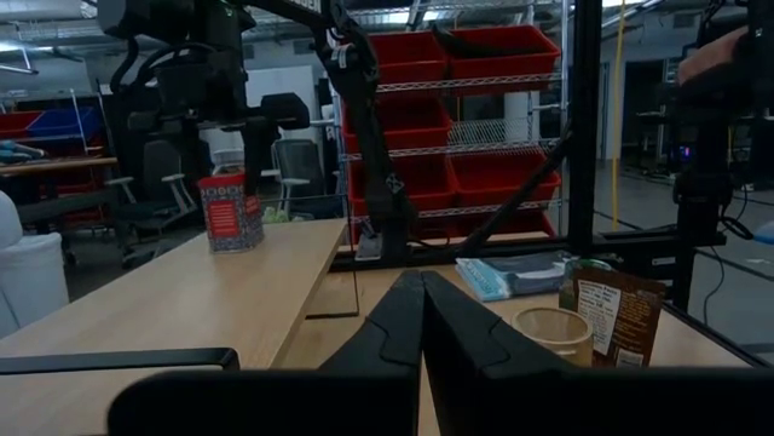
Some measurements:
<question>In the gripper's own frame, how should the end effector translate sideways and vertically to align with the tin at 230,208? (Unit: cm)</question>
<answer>left by 17.9 and down by 7.2</answer>
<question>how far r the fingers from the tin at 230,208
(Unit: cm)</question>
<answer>35.2</answer>
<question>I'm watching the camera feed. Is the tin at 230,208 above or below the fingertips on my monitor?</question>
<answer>above</answer>
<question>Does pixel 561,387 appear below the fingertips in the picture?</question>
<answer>yes</answer>
